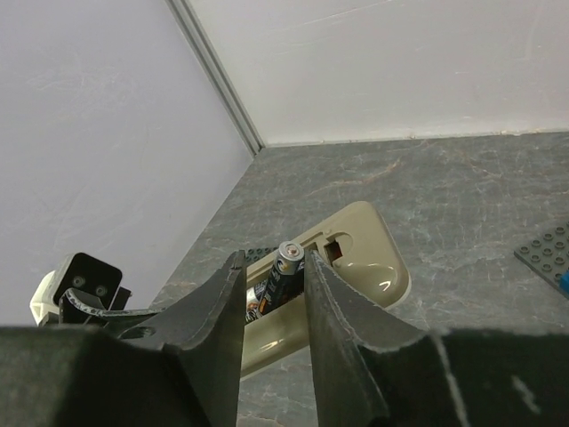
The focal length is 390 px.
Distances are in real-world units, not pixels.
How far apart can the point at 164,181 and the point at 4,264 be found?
0.302m

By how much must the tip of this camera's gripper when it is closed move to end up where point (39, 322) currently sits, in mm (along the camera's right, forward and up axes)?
(-155, 95, -53)

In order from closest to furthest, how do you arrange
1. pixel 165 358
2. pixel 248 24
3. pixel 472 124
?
pixel 165 358 → pixel 472 124 → pixel 248 24

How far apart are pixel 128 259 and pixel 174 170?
0.639 ft

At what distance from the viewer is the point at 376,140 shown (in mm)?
748

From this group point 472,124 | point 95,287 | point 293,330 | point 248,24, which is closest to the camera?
point 293,330

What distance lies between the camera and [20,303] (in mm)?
550

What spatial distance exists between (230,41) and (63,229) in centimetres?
46.9

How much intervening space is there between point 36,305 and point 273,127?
69.3 centimetres

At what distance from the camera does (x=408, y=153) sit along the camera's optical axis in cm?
68.3

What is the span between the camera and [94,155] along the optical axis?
0.629 metres

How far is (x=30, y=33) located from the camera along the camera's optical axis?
54.2 centimetres

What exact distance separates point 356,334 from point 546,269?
0.460 meters

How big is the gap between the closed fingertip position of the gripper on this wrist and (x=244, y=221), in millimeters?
585

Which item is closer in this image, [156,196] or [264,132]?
[156,196]

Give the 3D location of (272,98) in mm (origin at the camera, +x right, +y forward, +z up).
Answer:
(-26, 822, 247)

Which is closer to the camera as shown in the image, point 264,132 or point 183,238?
point 183,238

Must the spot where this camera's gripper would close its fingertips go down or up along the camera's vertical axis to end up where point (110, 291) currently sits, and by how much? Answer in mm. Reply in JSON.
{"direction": "down", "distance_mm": 41}

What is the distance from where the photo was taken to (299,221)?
2.198 feet

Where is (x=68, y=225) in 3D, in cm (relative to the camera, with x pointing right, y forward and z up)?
(-34.3, 60.1, -1.9)

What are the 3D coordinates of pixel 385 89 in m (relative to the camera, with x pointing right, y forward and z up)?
(0.181, 0.692, 0.223)

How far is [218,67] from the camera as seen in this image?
813 mm

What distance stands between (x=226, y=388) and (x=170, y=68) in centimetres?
75.7

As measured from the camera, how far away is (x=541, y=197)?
512 millimetres

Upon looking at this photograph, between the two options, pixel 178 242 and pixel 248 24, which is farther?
pixel 178 242

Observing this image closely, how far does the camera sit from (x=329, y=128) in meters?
0.814

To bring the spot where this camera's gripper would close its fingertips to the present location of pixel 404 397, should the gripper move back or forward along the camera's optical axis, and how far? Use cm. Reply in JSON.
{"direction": "back", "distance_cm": 10.8}
